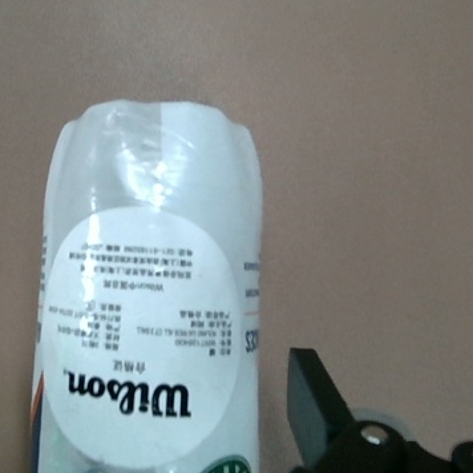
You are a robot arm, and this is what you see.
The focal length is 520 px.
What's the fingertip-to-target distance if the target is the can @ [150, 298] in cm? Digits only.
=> 3.7
